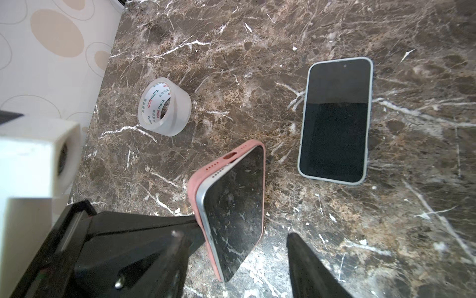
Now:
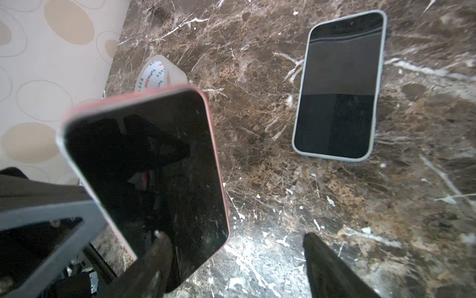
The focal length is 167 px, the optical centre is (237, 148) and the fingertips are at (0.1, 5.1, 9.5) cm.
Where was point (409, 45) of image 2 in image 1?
[390, 88]
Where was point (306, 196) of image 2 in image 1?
[311, 214]
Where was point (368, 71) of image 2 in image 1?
[359, 107]
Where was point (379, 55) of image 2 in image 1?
[368, 94]
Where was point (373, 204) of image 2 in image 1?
[368, 220]
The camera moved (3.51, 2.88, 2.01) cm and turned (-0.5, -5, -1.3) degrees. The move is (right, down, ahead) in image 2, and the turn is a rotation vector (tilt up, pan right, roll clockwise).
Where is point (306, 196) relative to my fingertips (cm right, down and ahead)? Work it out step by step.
Match in image 1: (311, 214)
Lens distortion: small
With the camera's turn undone = (311, 214) rotated by (0.5, 5, 1.3) degrees = (327, 217)
Shift in x = 327 − 306 = 21 px
Pixels from centre = 327 − 237 = 90 px
Depth = (focal length × move right − pixels from centre × move ahead) ÷ shift = (167 × 3.51 − 90 × 2.01) ÷ 21 = (586.17 − 180.9) ÷ 21 = 405.27 ÷ 21 = 19.3 cm
Right of the camera ≈ 8.0 cm
Down from the camera ≈ 5.2 cm
From the fingertips = (right, down, depth) − fingertips = (8.0, 5.2, 19.3) − (0.1, 5.1, 9.5) = (7.9, 0.1, 9.8) cm
Would the fingertips close on that exact spot? no
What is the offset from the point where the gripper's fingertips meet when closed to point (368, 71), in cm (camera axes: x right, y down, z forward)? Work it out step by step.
Match in image 1: (359, 107)
Lens distortion: small
With the camera's turn undone = (359, 107) rotated by (0.5, 5, 1.3) degrees = (384, 106)
Shift in y = 106 − 71 = 35 px
Pixels from centre = 106 − 148 = -42 px
Depth = (focal length × move down − pixels from centre × move ahead) ÷ shift = (167 × 2.88 − (-42) × 2.01) ÷ 35 = (480.96 − (-84.42)) ÷ 35 = 565.38 ÷ 35 = 16.2 cm
Right of the camera ≈ 12.8 cm
Down from the camera ≈ -6.9 cm
From the fingertips = (right, down, depth) − fingertips = (12.8, -6.9, 16.2) − (0.1, 5.1, 9.5) = (12.7, -12.0, 6.7) cm
Would the fingertips close on that exact spot? no
